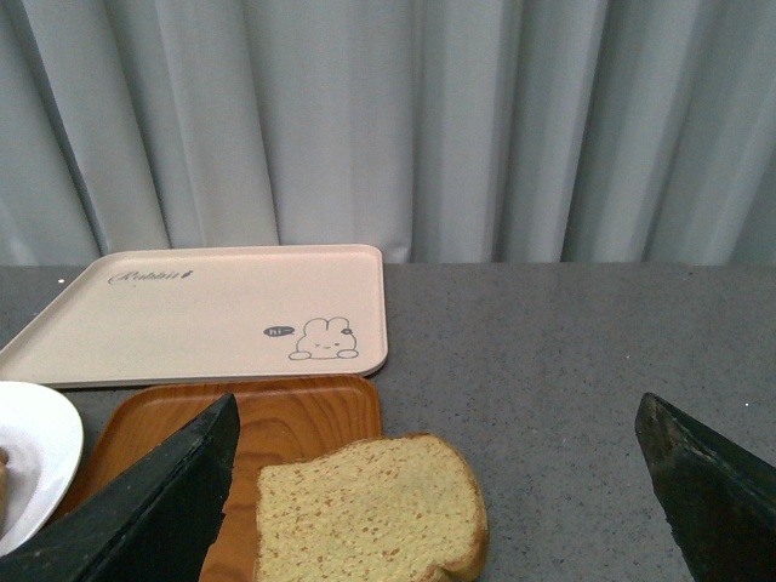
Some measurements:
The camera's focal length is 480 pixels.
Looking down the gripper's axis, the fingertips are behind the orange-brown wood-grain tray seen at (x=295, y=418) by 8.7 in.
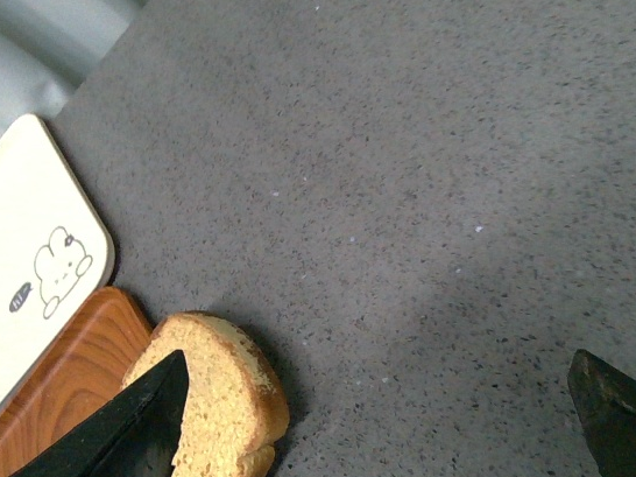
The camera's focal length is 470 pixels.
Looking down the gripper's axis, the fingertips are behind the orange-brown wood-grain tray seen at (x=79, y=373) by 7.0 in.
